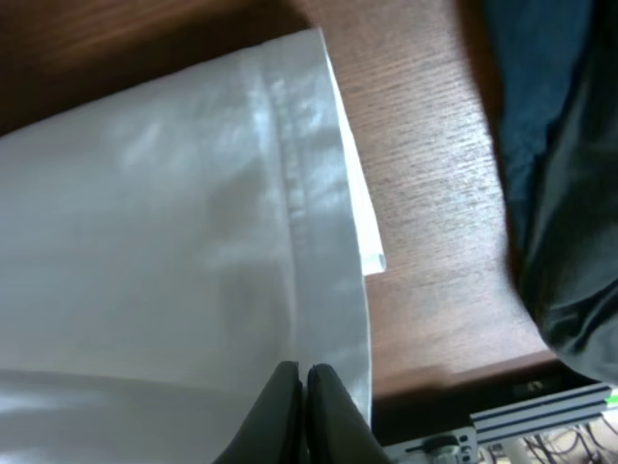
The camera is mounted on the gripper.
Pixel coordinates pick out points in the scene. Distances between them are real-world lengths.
1. What distance separates point [121, 362] from point [577, 268]?
24.5 cm.
2. What's the depth of point [210, 313] in this frame?
22.7 cm.
3. distance from camera to point [479, 182]?
19.8 cm.
4. What's the distance from my viewpoint to point [84, 375]?
24.2 cm.
5. Please tell me the depth of point [121, 362] as seen from the camera.
24.0 cm.
